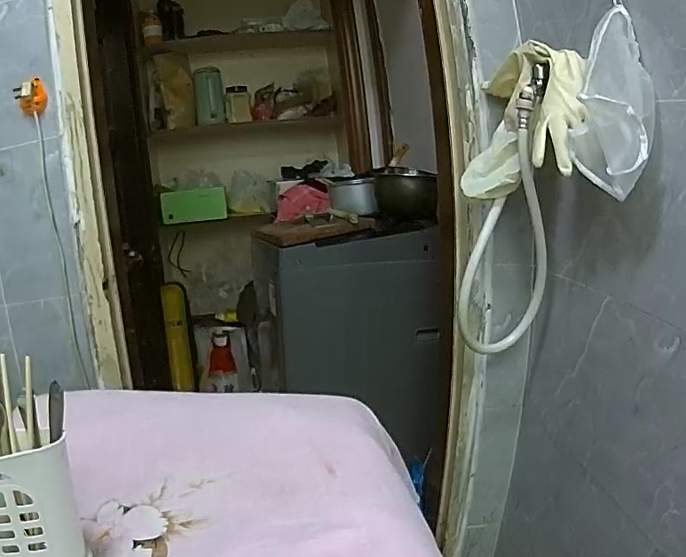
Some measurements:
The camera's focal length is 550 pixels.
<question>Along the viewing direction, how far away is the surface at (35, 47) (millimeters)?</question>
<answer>824 mm</answer>
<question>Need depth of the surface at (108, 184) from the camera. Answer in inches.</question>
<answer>39.2 in</answer>
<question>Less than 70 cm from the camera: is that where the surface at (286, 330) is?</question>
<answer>nope</answer>
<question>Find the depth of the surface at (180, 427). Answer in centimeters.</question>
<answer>62.6 cm</answer>
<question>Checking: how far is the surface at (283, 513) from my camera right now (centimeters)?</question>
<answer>46.0 cm</answer>
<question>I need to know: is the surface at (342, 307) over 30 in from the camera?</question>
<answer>yep</answer>
